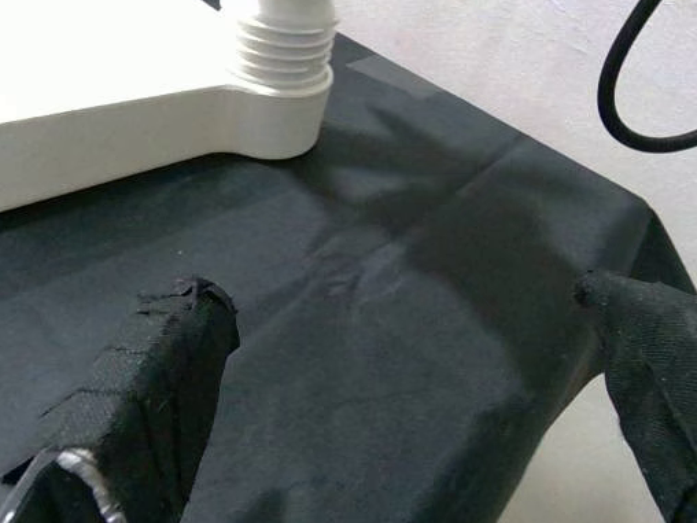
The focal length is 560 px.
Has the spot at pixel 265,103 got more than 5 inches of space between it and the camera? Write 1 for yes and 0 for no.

1

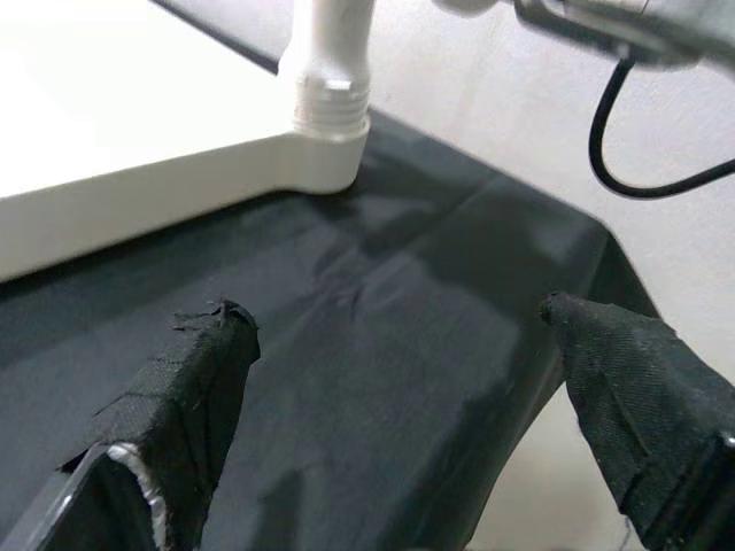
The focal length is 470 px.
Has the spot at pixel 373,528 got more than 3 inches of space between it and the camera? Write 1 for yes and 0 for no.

1

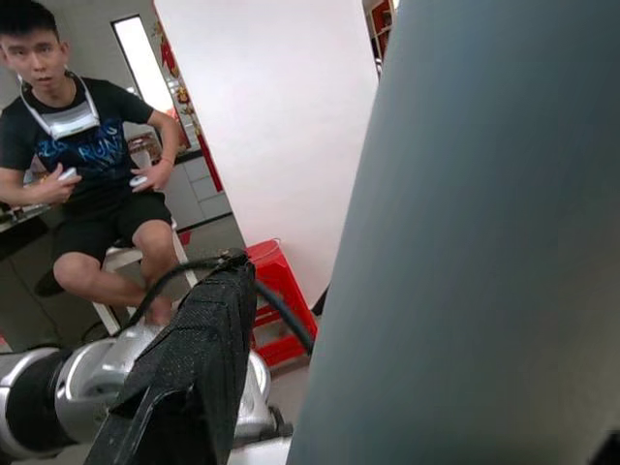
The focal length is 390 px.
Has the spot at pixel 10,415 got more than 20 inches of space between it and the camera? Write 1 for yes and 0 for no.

0

